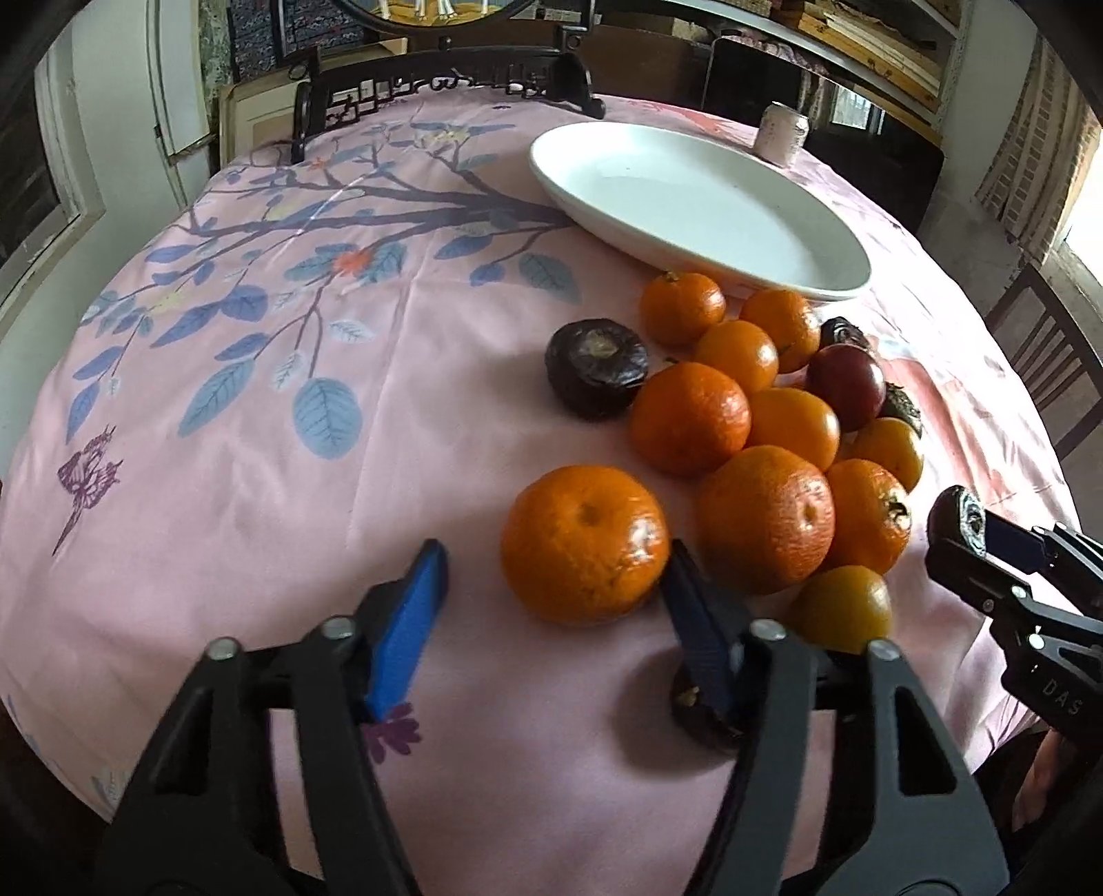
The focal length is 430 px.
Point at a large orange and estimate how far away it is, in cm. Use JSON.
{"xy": [584, 542], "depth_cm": 9.7}
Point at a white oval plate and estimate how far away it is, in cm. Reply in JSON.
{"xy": [697, 206], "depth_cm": 26.8}
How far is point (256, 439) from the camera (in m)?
0.135
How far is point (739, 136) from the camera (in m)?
0.486
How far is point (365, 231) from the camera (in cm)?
22.1
